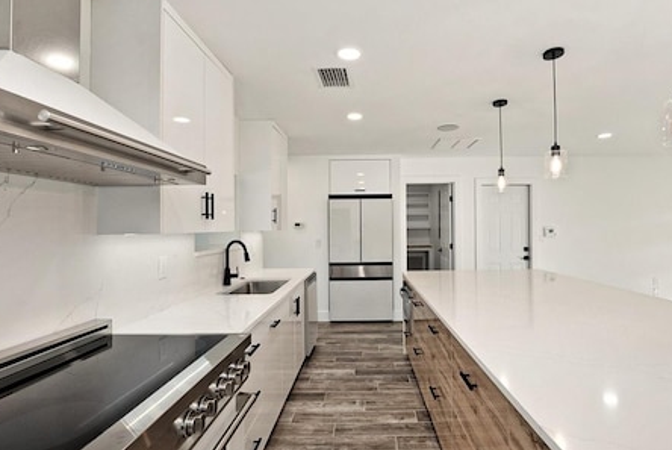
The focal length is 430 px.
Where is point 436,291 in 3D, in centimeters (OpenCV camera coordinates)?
(70, 46, 288)

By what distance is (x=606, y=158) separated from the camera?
6233 millimetres

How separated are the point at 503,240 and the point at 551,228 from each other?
738mm

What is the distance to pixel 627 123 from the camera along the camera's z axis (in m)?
4.21

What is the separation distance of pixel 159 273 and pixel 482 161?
510 cm

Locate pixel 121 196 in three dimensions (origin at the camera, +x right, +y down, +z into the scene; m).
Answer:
(-0.92, -0.12, 1.92)

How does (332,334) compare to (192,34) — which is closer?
(192,34)

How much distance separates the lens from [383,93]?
3.30 metres

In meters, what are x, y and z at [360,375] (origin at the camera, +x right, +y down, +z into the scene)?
(0.24, 1.36, 3.86)

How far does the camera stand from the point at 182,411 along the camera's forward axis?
1.22 meters

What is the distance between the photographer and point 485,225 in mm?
6343

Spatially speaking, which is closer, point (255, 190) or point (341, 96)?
point (341, 96)

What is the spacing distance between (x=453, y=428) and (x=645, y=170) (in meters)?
6.19

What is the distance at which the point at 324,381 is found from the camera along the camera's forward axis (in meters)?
3.73

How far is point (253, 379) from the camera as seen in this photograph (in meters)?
2.16

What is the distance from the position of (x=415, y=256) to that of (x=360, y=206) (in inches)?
89.4

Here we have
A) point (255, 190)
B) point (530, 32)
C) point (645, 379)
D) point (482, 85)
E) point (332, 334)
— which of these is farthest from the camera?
point (332, 334)

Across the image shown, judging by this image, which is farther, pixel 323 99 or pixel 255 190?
pixel 255 190

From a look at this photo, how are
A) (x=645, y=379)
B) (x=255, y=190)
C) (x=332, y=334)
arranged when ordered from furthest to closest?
(x=332, y=334) → (x=255, y=190) → (x=645, y=379)

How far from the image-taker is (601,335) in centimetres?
156

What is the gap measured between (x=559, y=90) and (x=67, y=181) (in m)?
3.24

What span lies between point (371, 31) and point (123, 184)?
1.43 metres

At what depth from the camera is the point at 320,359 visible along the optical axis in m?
4.36
